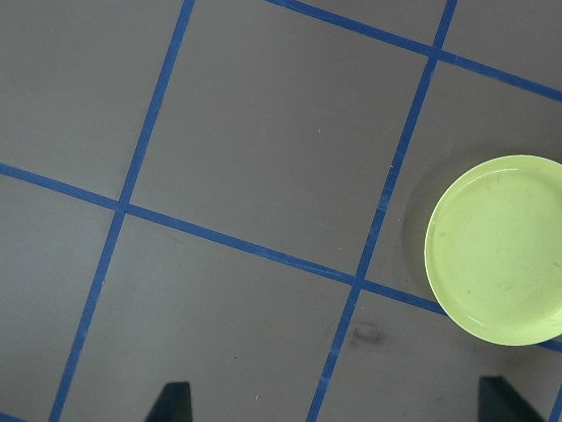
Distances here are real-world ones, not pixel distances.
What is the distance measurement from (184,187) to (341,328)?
0.686 ft

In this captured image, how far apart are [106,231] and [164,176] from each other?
0.078 metres

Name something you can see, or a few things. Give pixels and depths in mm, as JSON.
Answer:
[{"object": "empty yellow plate", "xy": [518, 250], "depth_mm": 458}]

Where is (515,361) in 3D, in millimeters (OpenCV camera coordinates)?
(238, 152, 466)

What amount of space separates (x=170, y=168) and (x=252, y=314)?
0.541 ft

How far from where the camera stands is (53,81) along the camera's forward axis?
460 mm

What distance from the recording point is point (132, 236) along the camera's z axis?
0.465 m

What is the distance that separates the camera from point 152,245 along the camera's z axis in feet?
1.526

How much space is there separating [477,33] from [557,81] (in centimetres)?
9.4

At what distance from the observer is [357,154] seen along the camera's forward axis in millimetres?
460

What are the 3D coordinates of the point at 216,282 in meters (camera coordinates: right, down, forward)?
(-0.063, 0.070, 0.466)

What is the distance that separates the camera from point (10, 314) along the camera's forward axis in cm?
46.9

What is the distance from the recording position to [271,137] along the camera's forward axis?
0.460 metres

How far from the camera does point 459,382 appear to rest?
0.468 m

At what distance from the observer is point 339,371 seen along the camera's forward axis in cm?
46.8
